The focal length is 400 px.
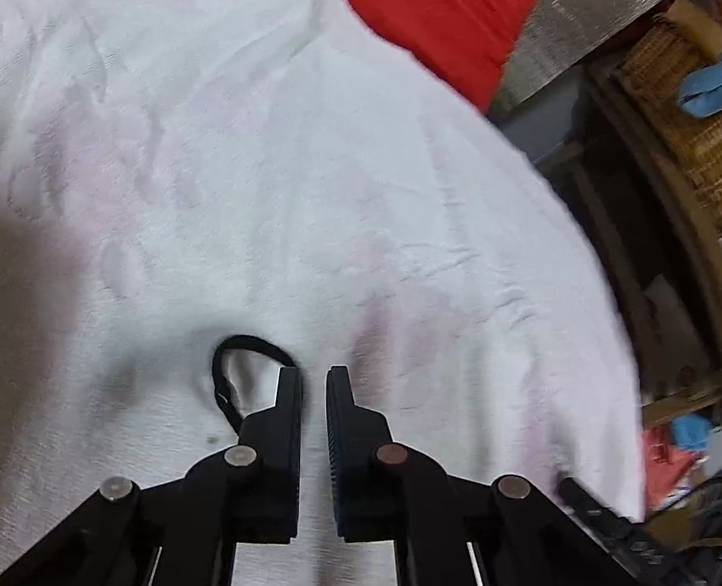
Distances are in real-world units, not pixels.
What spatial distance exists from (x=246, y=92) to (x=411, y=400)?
7.71 inches

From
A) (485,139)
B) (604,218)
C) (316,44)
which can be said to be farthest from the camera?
(604,218)

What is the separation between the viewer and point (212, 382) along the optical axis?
0.132 metres

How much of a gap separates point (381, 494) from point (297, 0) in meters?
0.376

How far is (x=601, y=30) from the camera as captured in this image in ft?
2.189

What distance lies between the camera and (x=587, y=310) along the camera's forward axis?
457 millimetres

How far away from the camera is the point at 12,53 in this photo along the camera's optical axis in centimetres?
10.6

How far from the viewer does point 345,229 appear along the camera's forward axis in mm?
208

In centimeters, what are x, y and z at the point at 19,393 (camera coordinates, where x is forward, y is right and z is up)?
(8.4, -10.0, -3.2)

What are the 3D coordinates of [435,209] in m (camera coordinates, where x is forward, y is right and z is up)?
(0.284, 0.055, 0.061)

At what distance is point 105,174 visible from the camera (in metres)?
0.128

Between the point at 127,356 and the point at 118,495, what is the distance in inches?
2.68

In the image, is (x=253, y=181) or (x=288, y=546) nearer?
(x=288, y=546)

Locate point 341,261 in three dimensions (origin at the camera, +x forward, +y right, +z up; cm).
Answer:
(19.5, -0.9, 1.5)

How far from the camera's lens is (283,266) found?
0.171 meters

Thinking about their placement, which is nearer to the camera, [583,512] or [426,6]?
[583,512]

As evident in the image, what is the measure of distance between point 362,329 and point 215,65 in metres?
0.180

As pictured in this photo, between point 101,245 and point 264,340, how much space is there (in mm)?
73

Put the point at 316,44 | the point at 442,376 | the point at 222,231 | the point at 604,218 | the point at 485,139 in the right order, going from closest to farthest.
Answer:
1. the point at 222,231
2. the point at 442,376
3. the point at 316,44
4. the point at 485,139
5. the point at 604,218

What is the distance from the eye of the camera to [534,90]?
0.861 metres

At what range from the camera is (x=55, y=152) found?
0.374 ft

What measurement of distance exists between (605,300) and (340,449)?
0.645 meters

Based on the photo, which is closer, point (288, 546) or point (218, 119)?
point (288, 546)
